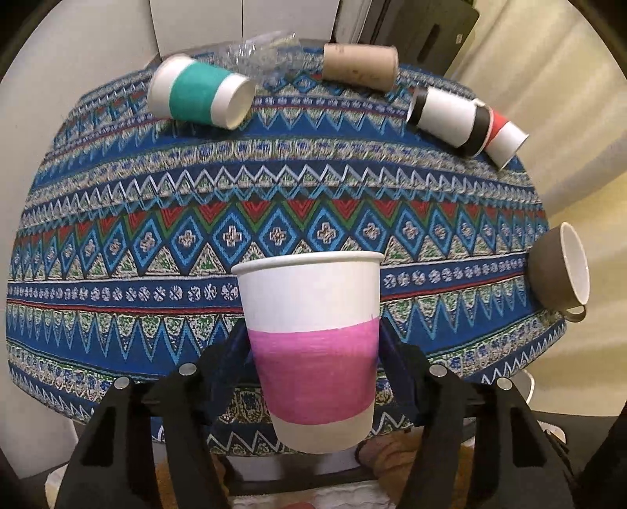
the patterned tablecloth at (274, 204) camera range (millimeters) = 186
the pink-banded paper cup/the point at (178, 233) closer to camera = pink-banded paper cup
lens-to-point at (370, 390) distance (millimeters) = 97
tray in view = False
